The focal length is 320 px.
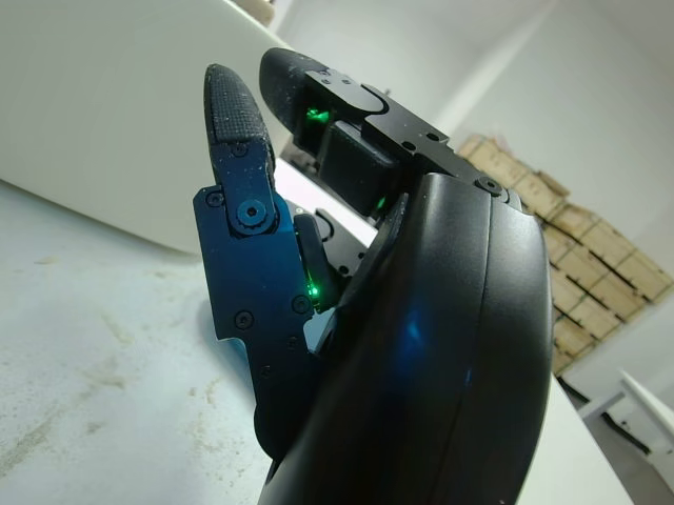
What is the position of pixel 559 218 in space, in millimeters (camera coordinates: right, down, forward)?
(2111, -259, 2842)

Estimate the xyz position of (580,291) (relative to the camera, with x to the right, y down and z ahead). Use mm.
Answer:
(2355, 416, 2899)

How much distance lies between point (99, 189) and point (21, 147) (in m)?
0.04

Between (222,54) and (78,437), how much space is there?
0.643 ft

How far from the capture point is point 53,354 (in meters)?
0.14

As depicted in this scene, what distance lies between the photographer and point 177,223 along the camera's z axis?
227 millimetres

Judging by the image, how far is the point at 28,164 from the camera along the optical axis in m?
0.18

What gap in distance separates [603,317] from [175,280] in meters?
3.82

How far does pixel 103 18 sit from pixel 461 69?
361.9cm

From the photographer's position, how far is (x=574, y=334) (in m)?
2.98

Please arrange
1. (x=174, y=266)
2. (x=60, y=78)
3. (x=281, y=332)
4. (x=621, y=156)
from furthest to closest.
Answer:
(x=621, y=156), (x=174, y=266), (x=60, y=78), (x=281, y=332)

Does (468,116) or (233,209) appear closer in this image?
(233,209)

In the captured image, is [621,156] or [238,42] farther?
[621,156]

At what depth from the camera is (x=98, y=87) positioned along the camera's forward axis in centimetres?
17.2

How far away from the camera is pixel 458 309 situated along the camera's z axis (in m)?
0.06

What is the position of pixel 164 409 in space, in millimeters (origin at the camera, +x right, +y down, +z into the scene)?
(-79, 80, 155)

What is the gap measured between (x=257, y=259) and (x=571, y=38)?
382.9cm

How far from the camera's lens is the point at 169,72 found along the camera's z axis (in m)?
0.17

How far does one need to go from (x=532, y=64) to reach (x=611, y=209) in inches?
58.61

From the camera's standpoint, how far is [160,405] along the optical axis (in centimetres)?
15.6

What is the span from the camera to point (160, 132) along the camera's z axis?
0.19m

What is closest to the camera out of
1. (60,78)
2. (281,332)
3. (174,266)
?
(281,332)

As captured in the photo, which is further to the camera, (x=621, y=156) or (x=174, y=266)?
(x=621, y=156)
